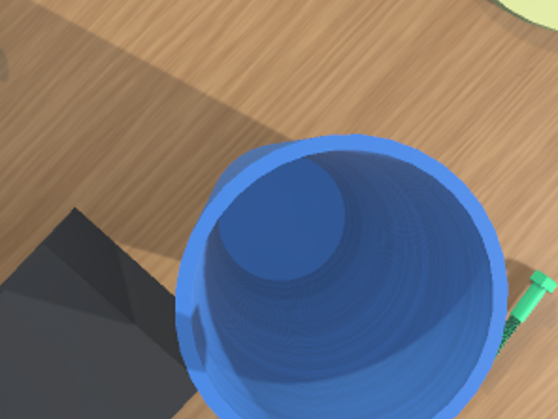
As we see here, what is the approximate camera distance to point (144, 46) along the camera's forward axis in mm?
215

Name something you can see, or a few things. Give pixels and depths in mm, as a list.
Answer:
- block (57, 376): 177 mm
- bolt (526, 304): 241 mm
- cup (340, 299): 208 mm

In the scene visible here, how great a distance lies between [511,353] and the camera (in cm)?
25.0

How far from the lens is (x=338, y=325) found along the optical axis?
7.73 inches

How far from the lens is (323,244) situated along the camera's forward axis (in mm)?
230

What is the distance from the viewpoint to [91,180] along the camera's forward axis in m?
0.220

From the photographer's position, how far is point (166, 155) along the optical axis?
0.729ft

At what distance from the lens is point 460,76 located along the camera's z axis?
0.756 feet
